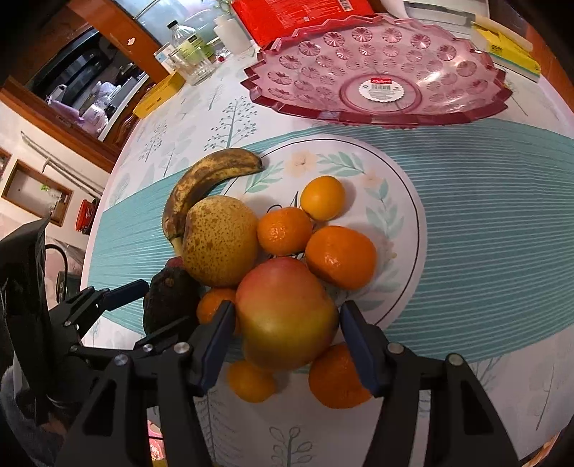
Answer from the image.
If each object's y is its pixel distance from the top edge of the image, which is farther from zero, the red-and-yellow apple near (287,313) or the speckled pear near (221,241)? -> The red-and-yellow apple
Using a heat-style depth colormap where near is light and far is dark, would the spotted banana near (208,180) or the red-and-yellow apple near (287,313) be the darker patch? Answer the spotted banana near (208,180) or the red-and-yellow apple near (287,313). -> The spotted banana
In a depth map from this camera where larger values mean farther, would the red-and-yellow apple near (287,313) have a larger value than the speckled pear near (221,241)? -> No
